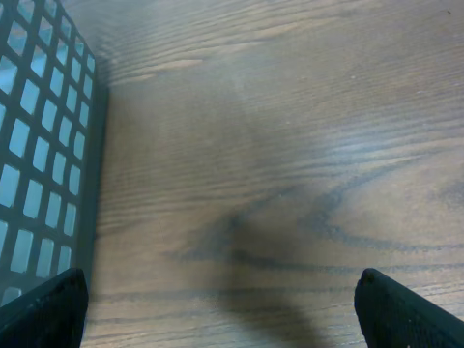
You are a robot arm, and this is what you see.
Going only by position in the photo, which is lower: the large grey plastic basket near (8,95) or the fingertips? the fingertips
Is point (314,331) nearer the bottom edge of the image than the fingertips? yes
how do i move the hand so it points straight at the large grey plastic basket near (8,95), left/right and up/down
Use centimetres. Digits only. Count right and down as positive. [-14.2, -2.8]
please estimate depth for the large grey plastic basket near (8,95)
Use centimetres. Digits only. 20.7
